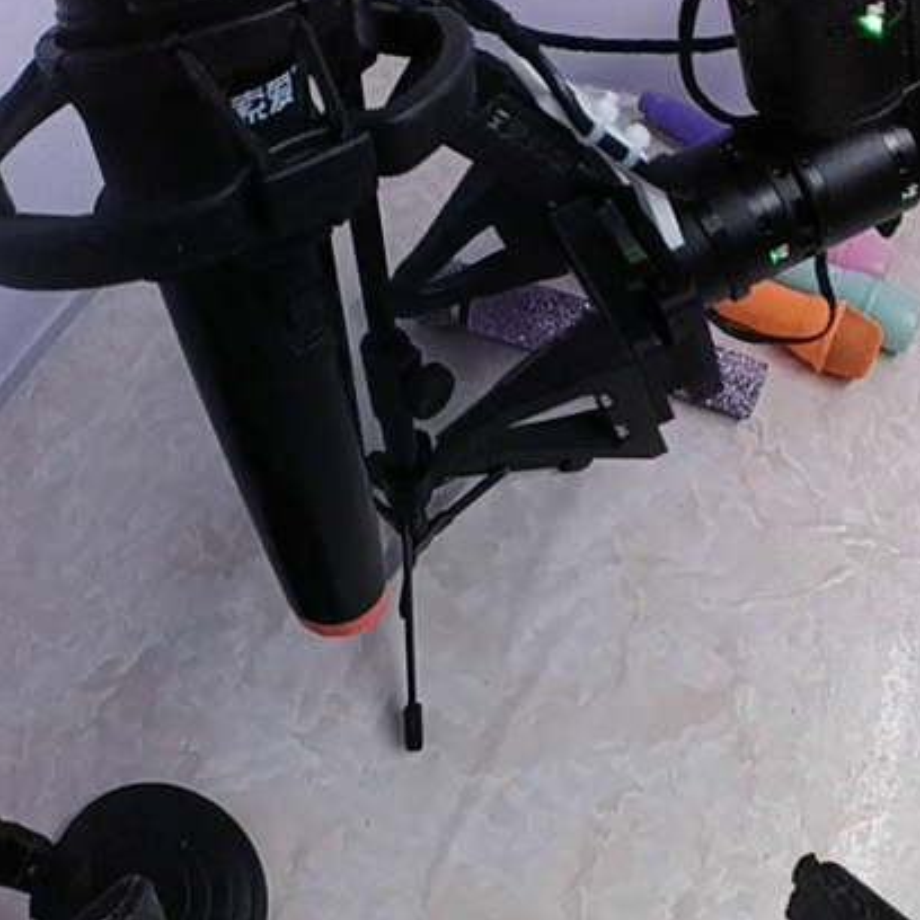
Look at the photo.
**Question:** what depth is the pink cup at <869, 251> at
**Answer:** 19.5 inches

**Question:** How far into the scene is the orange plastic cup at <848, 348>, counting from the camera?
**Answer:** 17.9 inches

